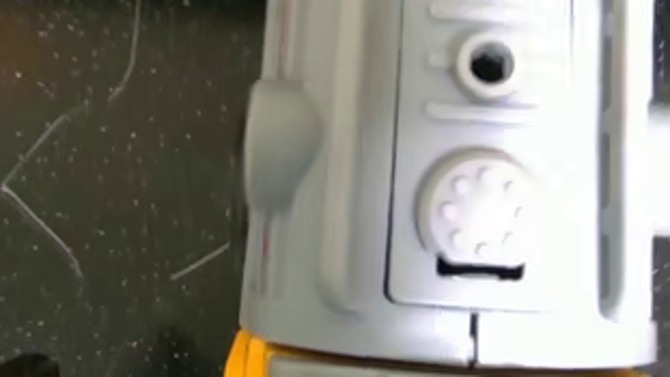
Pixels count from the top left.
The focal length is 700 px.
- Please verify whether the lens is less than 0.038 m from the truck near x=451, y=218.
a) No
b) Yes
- a) No
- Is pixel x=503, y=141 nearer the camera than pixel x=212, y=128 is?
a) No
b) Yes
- b) Yes
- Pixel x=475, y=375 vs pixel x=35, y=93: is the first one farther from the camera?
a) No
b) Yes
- a) No
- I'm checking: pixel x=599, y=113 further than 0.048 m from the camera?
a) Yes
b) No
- a) Yes
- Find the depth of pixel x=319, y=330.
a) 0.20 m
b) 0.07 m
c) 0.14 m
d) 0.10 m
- b) 0.07 m
